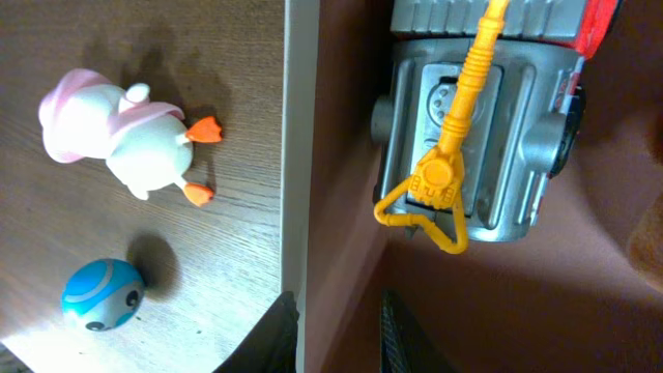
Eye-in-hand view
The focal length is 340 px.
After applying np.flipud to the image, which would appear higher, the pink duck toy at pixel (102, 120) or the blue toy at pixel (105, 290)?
the blue toy
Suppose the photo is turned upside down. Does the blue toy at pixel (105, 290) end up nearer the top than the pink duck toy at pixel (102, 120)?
yes
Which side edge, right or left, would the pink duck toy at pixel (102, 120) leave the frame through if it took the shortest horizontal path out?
left
